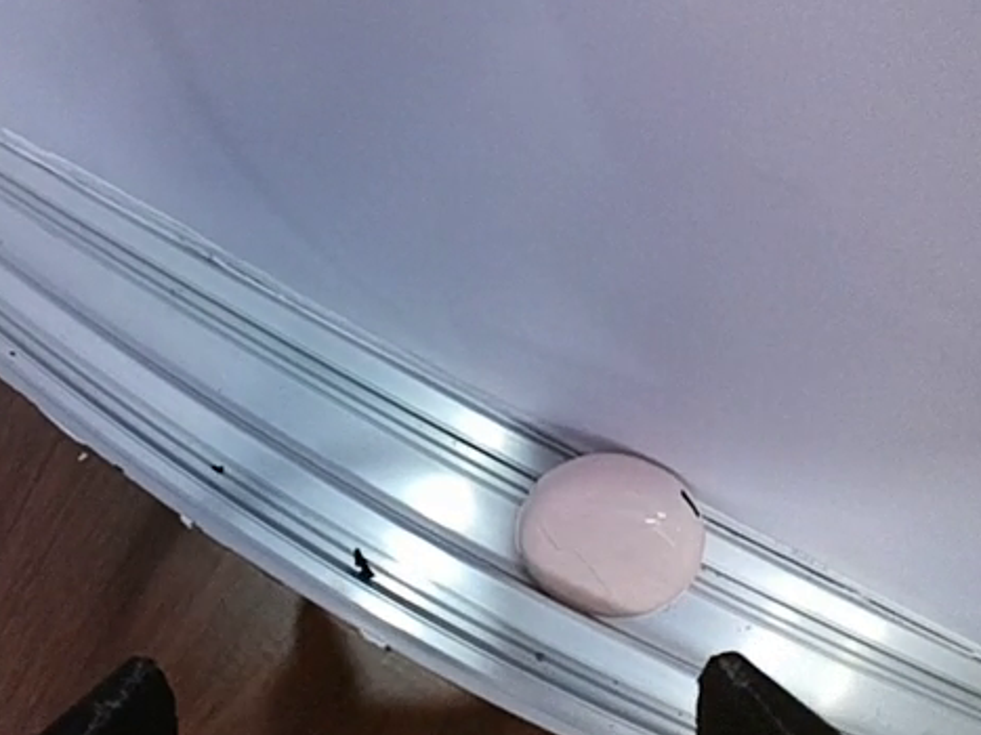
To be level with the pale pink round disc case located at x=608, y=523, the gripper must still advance 6 cm.
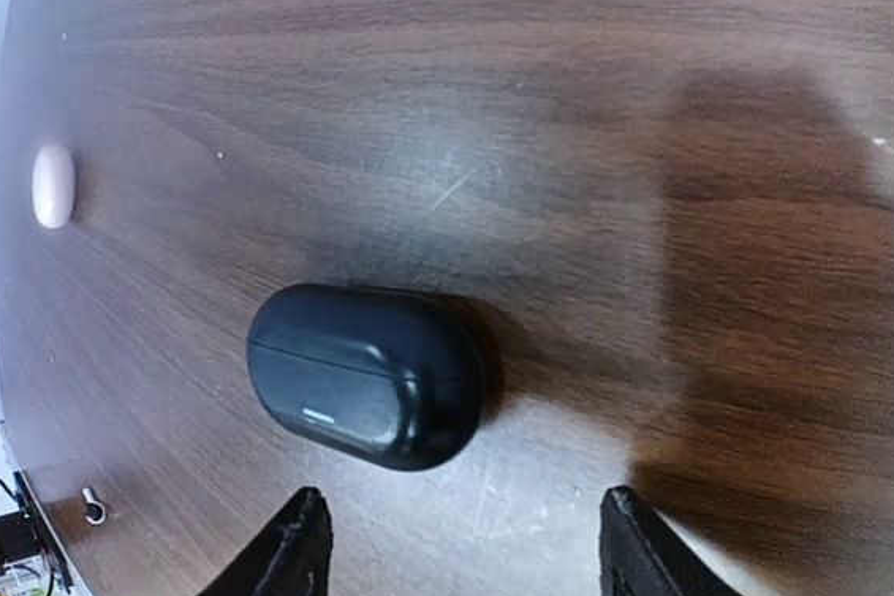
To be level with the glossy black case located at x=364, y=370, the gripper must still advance 2 cm.
